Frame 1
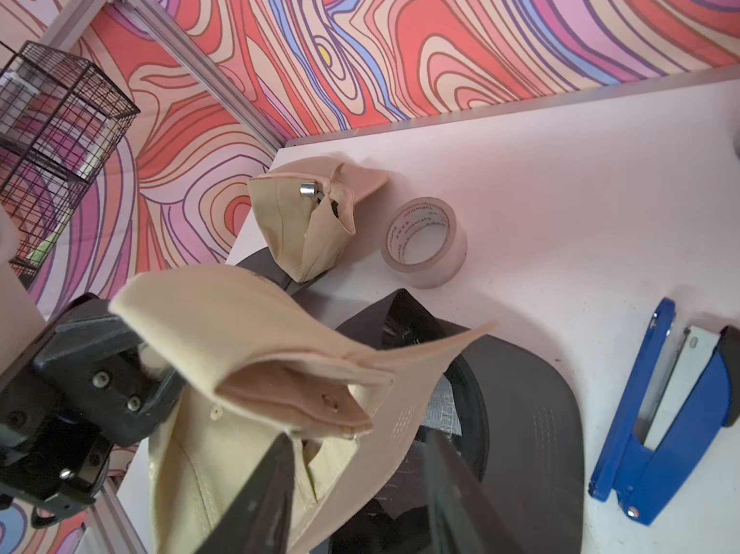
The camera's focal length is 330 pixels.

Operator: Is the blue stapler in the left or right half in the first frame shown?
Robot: Right
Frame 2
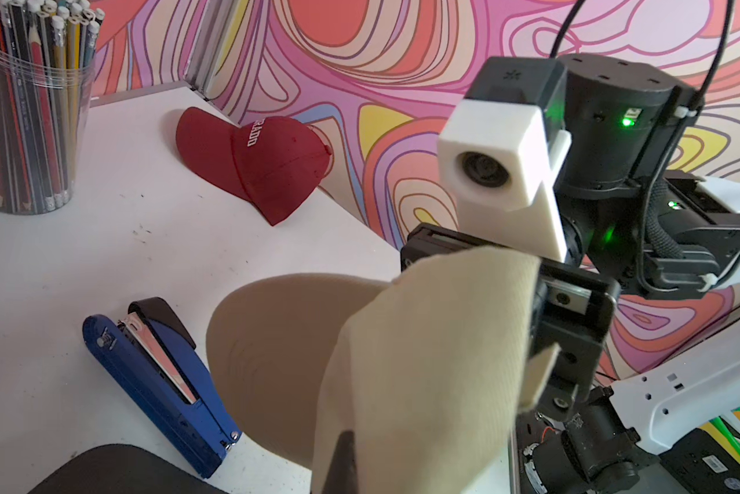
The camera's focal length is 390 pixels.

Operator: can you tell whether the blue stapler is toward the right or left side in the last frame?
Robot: Left
